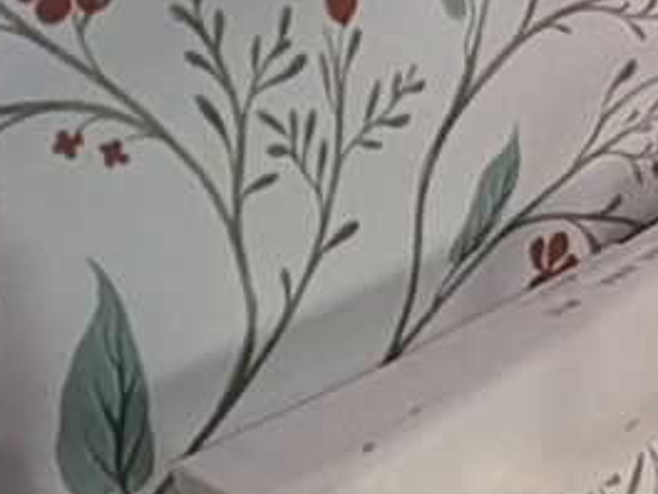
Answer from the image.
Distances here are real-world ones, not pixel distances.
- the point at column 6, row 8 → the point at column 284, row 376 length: 66 millimeters
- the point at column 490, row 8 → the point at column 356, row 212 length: 49 millimeters
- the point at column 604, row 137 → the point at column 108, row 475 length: 117 millimeters
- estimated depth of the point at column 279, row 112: 125 millimeters
